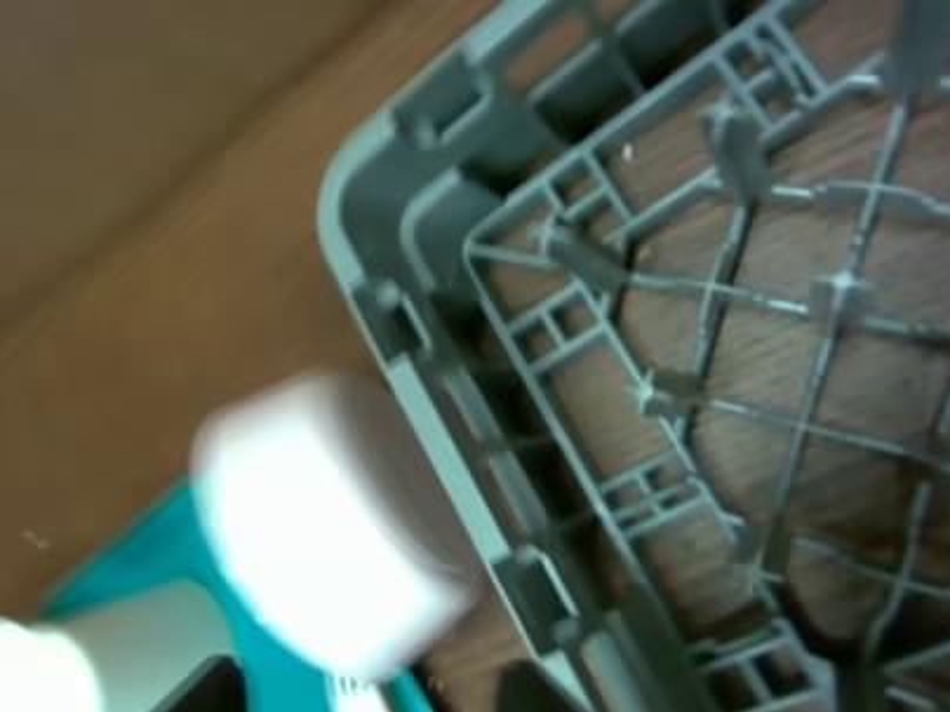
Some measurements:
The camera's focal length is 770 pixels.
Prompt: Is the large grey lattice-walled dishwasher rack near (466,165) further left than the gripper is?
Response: No

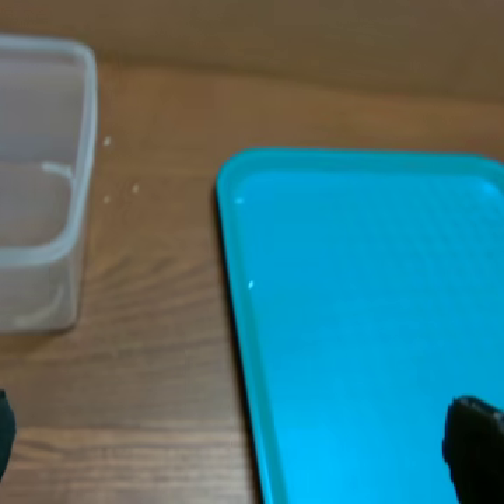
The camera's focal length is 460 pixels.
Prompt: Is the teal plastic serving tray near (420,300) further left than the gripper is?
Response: No

